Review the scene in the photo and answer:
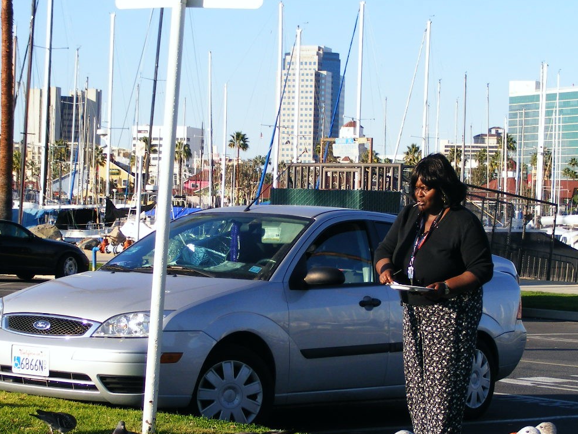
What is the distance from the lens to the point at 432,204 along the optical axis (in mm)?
6643

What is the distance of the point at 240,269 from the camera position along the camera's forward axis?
28.0ft

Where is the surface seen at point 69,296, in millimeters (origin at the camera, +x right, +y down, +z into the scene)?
(-1696, 611, 8016)

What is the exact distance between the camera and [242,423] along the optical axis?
7.83 m

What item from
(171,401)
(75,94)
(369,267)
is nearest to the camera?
(171,401)

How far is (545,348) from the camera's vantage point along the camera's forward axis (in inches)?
641

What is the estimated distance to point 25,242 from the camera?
26.7 meters

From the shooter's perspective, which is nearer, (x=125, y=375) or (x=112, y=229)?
(x=125, y=375)

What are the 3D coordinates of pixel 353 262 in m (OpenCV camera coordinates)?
(0.55, 0.39, 9.05)

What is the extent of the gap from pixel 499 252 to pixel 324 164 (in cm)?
721

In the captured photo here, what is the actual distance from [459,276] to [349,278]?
2.57m

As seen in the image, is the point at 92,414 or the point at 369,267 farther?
the point at 369,267

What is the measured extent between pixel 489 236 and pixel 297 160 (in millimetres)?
23705

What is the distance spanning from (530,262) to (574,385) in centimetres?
2189

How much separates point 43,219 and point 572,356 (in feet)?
141

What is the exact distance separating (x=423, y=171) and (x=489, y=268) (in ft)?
2.39

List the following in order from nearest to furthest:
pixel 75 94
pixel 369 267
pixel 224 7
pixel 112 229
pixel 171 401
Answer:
pixel 224 7, pixel 171 401, pixel 369 267, pixel 112 229, pixel 75 94

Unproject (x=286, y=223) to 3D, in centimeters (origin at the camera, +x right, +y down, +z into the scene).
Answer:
(-3, 5, 892)

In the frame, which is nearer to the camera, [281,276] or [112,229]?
[281,276]

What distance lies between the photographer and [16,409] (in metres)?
7.36

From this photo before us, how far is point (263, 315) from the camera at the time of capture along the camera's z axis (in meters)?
8.04

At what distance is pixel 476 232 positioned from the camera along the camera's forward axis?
655 centimetres

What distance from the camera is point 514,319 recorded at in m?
9.95
